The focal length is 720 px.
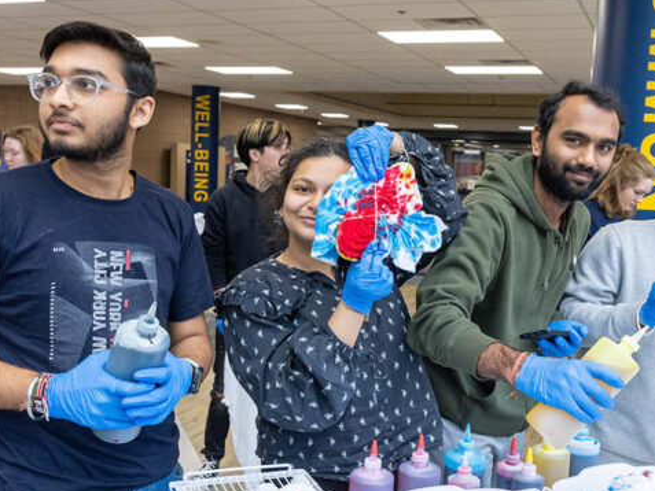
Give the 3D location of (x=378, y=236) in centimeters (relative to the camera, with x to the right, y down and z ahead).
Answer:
(10, -2, 141)

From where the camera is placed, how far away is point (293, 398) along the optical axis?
1.44 meters

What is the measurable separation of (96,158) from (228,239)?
7.09ft

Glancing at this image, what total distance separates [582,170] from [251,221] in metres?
2.07

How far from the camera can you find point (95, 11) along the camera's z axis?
747 centimetres

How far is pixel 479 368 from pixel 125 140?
2.99ft

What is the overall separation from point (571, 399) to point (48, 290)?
1033 millimetres

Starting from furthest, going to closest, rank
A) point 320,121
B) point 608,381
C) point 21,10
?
1. point 320,121
2. point 21,10
3. point 608,381

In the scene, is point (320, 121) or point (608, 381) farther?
point (320, 121)

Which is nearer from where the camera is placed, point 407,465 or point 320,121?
point 407,465

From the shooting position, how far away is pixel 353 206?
4.70 ft

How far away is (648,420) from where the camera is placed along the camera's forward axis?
1.85 meters

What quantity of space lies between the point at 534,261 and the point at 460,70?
28.4 feet

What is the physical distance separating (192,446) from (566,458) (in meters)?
2.95

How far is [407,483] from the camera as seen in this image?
1.46 m

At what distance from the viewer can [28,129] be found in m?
4.25

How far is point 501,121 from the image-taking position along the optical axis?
1706cm

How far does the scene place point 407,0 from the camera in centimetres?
630

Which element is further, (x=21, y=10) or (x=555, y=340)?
(x=21, y=10)

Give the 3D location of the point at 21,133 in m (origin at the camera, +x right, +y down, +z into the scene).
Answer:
(-1.72, -0.63, 4.18)

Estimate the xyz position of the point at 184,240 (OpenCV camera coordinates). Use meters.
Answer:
(-0.34, -0.01, 1.72)

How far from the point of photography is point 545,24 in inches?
270

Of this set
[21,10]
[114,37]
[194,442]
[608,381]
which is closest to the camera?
[608,381]
